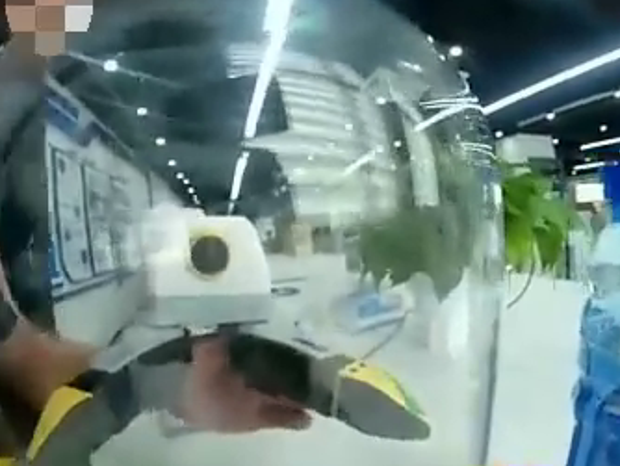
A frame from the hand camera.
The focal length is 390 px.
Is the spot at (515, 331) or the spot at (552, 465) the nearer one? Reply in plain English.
The spot at (552, 465), by the look of it.
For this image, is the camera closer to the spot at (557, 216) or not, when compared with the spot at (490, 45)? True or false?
True
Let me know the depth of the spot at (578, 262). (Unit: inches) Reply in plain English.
The camera is 138.6 inches from the spot at (578, 262).
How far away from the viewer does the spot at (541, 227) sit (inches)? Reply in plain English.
Its depth is about 19.1 inches.
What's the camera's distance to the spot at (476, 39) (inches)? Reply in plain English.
The camera is 124.4 inches from the spot at (476, 39).
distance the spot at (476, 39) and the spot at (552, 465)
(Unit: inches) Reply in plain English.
They're about 150.1 inches apart.
